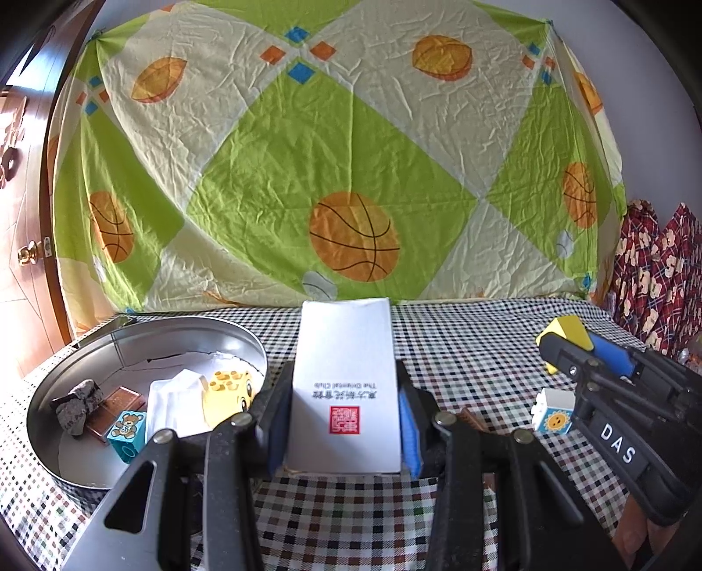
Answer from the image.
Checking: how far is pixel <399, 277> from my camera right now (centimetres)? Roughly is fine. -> Approx. 48 cm.
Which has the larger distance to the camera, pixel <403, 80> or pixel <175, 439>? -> Pixel <403, 80>.
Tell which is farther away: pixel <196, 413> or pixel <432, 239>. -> Pixel <432, 239>.
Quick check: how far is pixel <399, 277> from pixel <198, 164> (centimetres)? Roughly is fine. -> Approx. 42 cm.
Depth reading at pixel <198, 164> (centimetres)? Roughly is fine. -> Approx. 38 cm.
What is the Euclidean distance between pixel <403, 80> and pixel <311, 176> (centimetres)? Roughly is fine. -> Approx. 25 cm.
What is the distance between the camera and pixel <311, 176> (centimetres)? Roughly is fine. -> Approx. 40 cm.
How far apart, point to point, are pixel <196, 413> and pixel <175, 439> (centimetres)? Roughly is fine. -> Approx. 15 cm.
